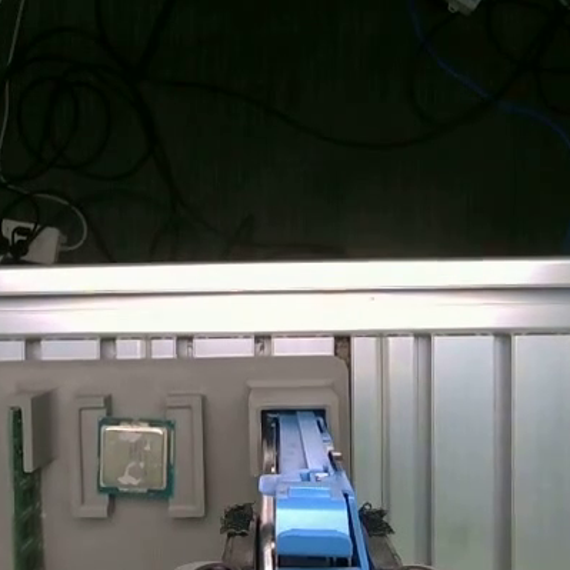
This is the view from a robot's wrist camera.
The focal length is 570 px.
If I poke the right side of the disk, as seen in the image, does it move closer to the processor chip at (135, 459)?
Yes.
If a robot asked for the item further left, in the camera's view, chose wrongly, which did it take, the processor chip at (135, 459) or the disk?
The disk.
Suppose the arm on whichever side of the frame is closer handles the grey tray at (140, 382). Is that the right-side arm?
No.
